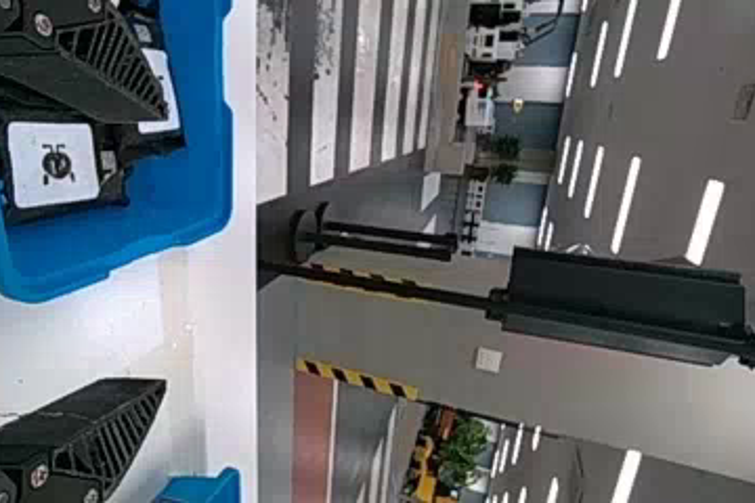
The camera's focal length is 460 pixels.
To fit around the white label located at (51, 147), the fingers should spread 6 cm.
